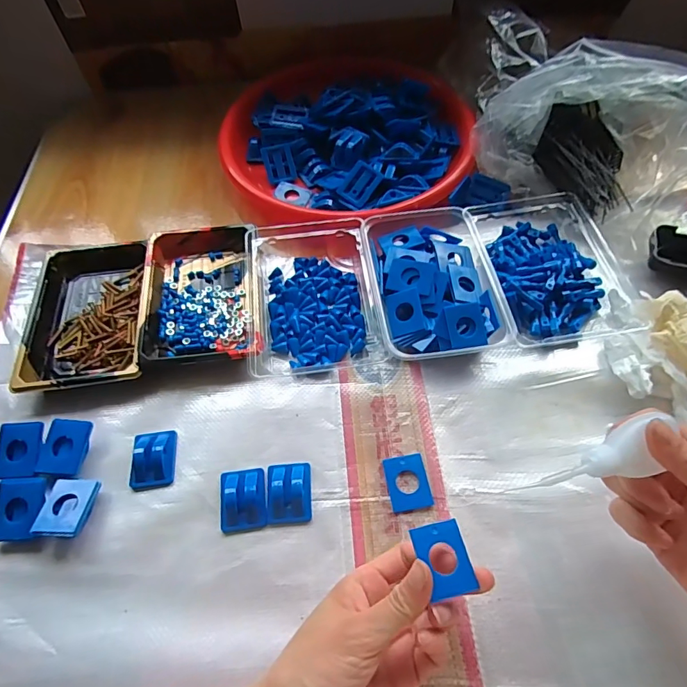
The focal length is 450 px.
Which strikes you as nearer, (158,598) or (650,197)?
(158,598)

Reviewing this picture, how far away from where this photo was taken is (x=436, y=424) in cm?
38.1

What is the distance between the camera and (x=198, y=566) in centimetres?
33.1

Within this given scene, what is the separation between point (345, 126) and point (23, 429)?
461 millimetres

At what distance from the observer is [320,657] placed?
0.813ft

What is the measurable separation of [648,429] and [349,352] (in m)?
0.235

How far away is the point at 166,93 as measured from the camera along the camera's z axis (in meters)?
0.659

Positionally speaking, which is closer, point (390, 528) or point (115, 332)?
point (390, 528)

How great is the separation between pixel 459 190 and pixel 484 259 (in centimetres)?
10.7

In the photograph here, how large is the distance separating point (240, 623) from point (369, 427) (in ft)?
0.549

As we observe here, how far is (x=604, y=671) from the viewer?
0.291 m

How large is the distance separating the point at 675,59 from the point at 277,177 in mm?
429

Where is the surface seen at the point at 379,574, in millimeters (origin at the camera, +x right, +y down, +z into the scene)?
(24, 151, 296)

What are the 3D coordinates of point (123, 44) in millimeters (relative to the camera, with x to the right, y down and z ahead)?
(-303, -411, 625)

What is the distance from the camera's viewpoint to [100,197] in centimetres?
55.0

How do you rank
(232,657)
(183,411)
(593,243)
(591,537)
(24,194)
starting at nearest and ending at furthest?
(232,657) → (591,537) → (183,411) → (593,243) → (24,194)

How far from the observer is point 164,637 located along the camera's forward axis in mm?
307

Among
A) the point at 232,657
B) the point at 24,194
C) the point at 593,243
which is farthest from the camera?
the point at 24,194

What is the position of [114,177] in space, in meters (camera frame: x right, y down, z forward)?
(-0.286, -0.207, 0.566)

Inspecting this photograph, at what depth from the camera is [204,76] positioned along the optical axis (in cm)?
66.8

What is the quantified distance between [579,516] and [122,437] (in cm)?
36.8

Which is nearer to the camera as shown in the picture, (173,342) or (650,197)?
(173,342)

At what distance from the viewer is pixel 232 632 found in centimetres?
30.8
